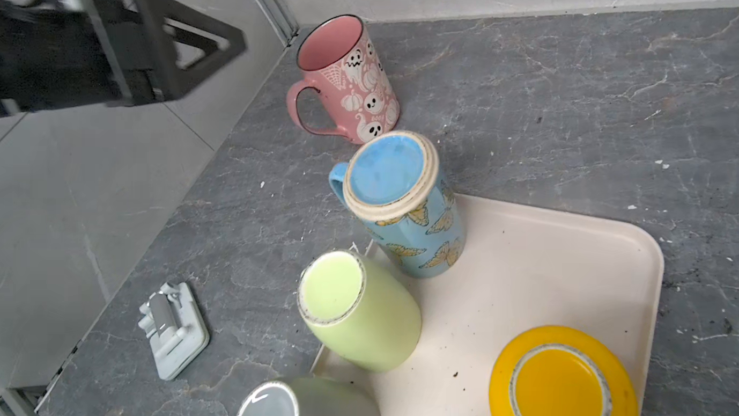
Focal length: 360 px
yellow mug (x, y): x=561, y=402
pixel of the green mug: x=360, y=313
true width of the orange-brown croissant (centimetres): not in frame
